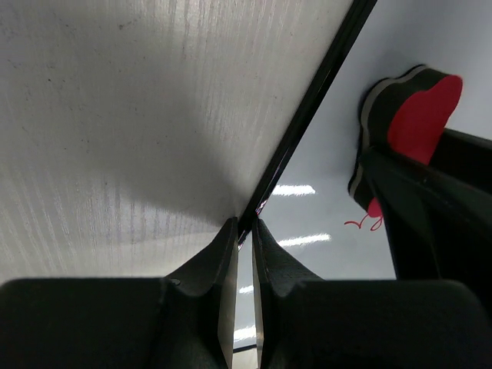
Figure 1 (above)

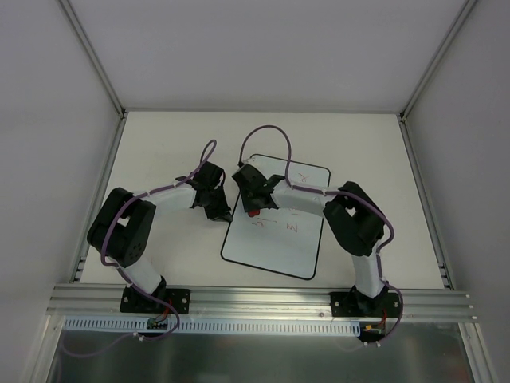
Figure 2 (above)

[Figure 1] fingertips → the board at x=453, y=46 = 119 millimetres
